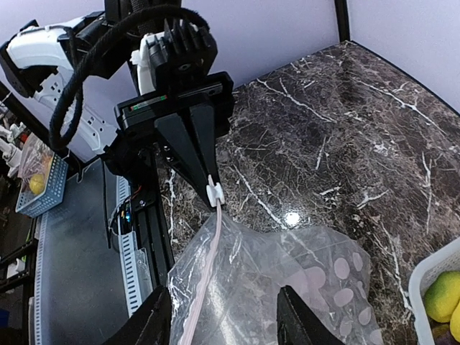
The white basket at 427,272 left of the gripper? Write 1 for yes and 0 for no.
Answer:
0
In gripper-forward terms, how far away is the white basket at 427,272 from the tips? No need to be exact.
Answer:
About 70 millimetres
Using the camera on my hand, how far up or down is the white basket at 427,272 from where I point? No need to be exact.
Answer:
Down: 104 millimetres
